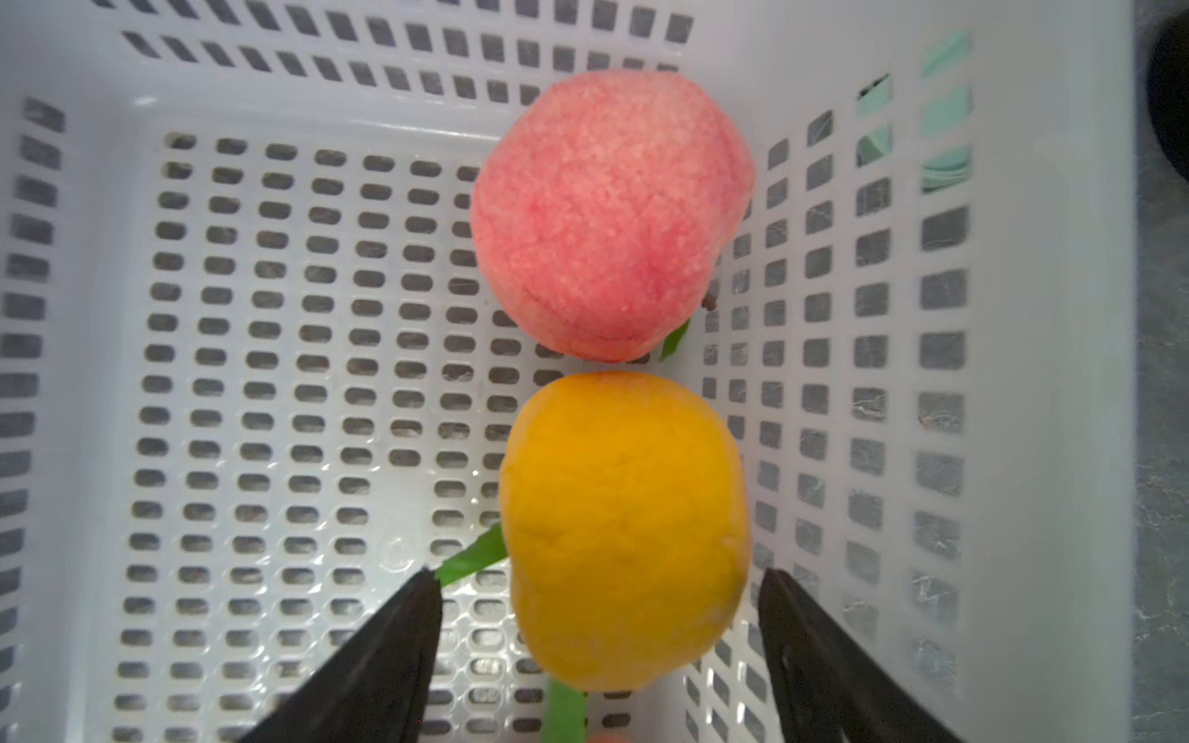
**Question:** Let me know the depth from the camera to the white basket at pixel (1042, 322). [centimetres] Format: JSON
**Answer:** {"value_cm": 6.4}

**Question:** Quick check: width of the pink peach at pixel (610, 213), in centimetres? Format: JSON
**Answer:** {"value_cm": 5.7}

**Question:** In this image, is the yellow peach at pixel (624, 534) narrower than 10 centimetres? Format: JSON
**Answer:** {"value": true}

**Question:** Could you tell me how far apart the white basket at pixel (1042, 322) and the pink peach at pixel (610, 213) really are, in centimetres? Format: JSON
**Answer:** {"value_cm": 7.4}

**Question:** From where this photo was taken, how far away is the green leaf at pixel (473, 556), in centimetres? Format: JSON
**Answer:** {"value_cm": 13.0}

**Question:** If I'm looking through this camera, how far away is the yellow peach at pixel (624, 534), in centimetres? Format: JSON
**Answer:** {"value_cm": 8.8}

